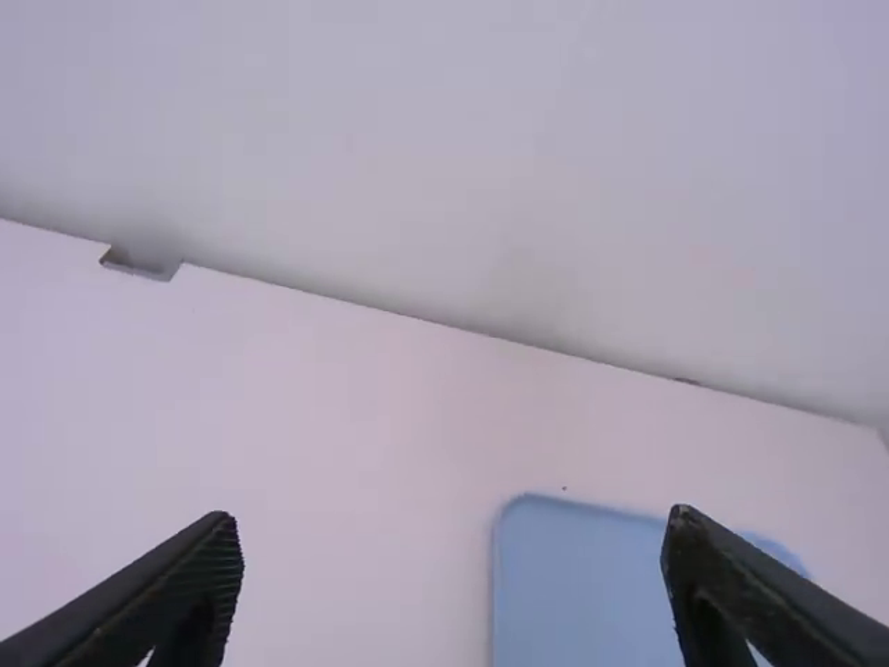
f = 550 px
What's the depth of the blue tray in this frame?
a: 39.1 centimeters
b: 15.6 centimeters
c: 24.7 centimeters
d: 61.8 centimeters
a
